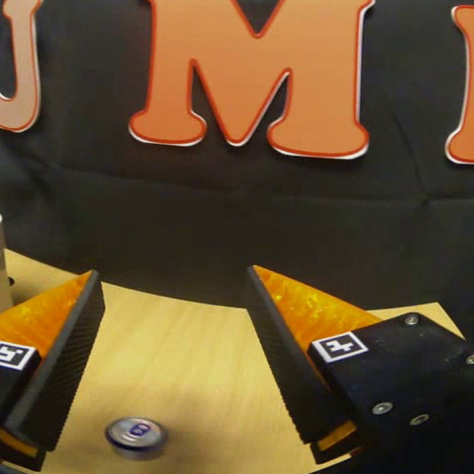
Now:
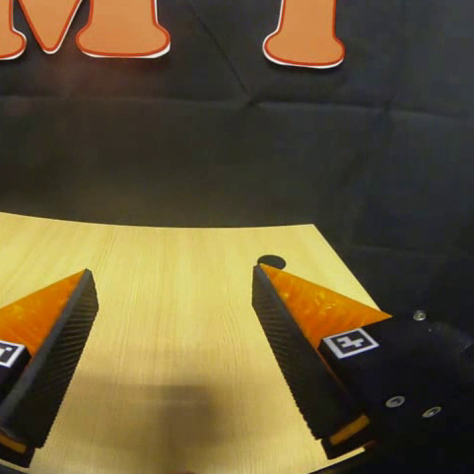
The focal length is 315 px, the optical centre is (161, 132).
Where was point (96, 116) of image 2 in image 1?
[275, 214]
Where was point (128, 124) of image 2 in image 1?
[308, 223]
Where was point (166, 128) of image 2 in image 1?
[344, 228]
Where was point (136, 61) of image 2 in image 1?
[330, 161]
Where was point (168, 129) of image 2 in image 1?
[345, 229]
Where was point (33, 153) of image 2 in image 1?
[192, 244]
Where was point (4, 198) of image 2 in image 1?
[141, 280]
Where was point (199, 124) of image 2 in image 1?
[376, 224]
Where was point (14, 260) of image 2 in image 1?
[155, 354]
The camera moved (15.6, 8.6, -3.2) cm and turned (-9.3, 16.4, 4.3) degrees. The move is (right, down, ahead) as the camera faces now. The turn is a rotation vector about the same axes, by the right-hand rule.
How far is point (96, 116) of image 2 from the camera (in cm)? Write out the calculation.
In image 1: (275, 214)
Lens distortion: too large to triangulate
Estimated depth ~ 52.3 cm
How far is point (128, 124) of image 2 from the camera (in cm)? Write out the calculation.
In image 1: (308, 223)
Lens distortion: too large to triangulate
Estimated depth ~ 52.9 cm
